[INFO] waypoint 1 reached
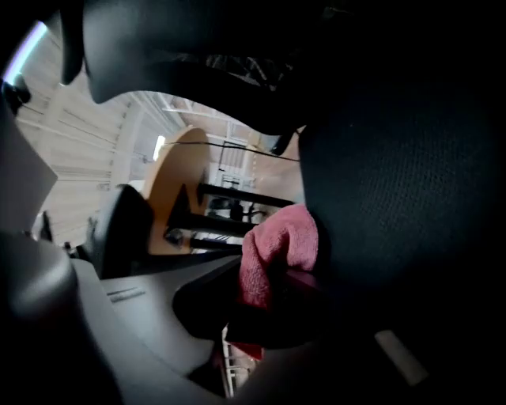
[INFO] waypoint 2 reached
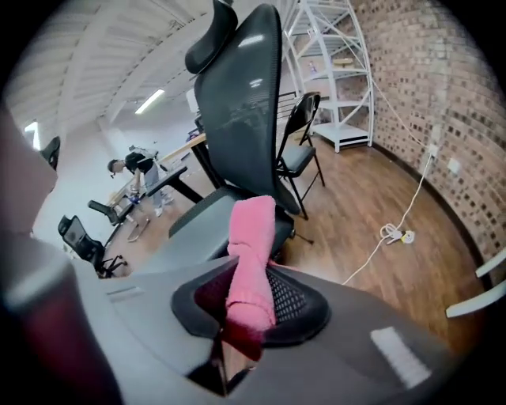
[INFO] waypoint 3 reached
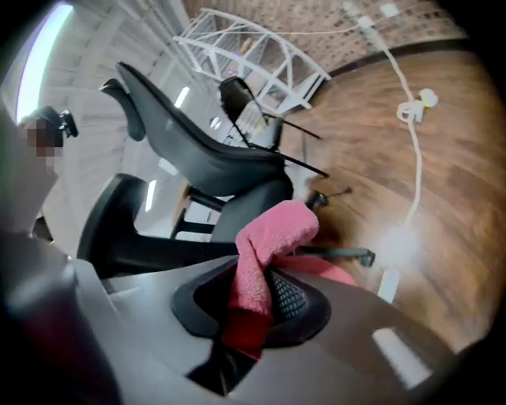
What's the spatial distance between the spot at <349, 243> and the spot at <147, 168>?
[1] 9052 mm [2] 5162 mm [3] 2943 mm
2
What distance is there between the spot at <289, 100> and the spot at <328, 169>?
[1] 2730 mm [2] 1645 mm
2
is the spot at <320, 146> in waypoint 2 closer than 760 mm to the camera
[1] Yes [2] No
2
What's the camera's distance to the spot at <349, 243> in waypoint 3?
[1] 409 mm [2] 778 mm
1
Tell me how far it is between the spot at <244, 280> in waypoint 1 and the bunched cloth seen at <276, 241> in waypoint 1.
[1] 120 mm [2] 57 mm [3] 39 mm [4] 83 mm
3
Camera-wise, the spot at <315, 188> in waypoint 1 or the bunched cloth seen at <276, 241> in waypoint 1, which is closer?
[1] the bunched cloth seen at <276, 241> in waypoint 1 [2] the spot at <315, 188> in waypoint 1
1
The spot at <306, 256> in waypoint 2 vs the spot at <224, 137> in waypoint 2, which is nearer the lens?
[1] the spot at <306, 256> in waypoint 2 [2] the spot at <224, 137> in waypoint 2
2
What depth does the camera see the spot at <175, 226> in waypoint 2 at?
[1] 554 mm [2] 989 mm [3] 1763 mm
1
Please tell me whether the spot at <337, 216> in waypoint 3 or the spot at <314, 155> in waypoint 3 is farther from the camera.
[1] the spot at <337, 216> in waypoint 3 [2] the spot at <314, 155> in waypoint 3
2
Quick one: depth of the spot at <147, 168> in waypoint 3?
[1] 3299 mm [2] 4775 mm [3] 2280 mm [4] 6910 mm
1
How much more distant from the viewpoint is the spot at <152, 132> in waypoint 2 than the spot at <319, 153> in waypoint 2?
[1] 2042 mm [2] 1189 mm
1
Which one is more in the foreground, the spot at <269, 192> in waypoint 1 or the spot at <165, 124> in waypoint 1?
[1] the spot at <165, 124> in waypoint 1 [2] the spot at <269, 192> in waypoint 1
2
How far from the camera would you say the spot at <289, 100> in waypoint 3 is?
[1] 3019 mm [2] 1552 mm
2
